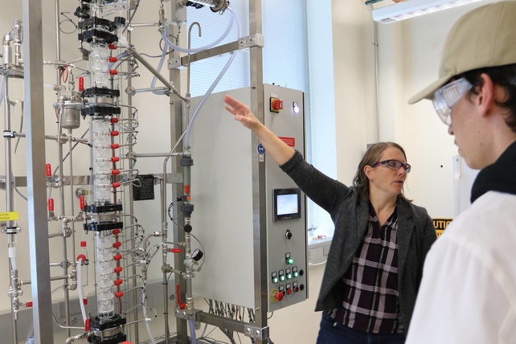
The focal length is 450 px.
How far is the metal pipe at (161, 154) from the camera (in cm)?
215.8
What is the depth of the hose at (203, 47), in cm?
205.5
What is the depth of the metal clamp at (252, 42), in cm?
208.0
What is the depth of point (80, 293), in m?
1.80
